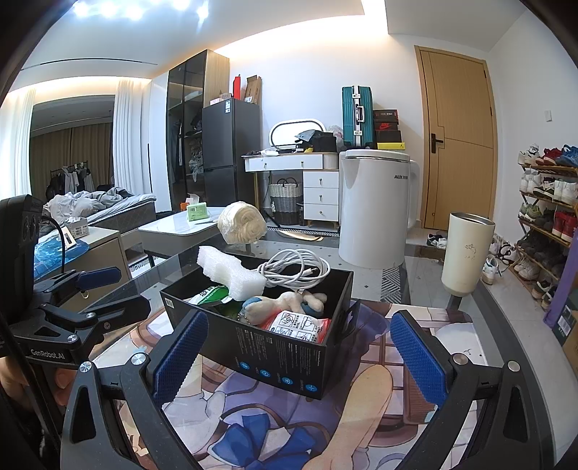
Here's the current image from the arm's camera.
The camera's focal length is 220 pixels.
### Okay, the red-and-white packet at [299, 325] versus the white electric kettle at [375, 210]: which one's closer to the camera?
The red-and-white packet sits closer.

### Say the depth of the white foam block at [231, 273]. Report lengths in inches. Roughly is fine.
It's 9 in away.

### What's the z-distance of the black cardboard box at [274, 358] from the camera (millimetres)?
The depth is 159 mm.

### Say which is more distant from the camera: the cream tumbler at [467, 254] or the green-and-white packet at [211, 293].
The cream tumbler is further.

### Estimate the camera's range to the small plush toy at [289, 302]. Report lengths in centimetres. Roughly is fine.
I'd estimate 22 cm.

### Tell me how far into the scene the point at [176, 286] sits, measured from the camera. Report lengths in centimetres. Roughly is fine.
It's 21 cm away.

